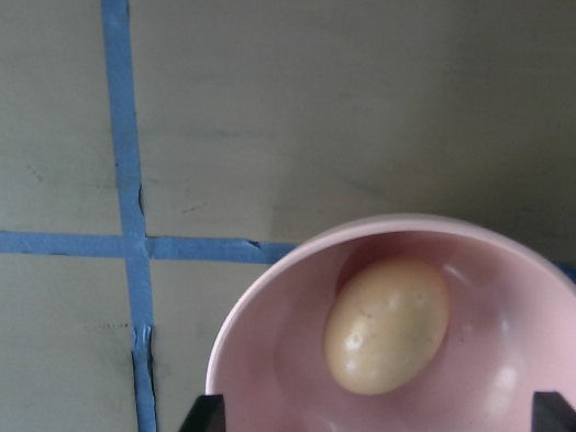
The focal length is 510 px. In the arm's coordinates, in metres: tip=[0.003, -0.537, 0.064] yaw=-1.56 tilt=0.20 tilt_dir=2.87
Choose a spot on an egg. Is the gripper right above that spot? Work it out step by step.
Egg: at (385, 329)
Spot straight below the gripper: (374, 359)
Offset right in the image ≈ 0.004 m
Offset up in the image ≈ 0.012 m
Image right, in the arm's axes = (cos(yaw), sin(yaw)) = (cos(-1.56), sin(-1.56)) = (0.011, -1.000)
Image up, in the arm's axes = (-sin(yaw), cos(yaw)) = (1.000, 0.011)
Move = offset right × image right + offset up × image up = 0.004 × (0.011, -1.000) + 0.012 × (1.000, 0.011) = (0.012, -0.004) m
Target = tip + move = (0.003, -0.537) + (0.012, -0.004) = (0.015, -0.541) m
Length of the move = √(0.012² + (-0.004)²) = 0.013 m
Lined up (within 0.02 m)? 0.013 < 0.02, so yes
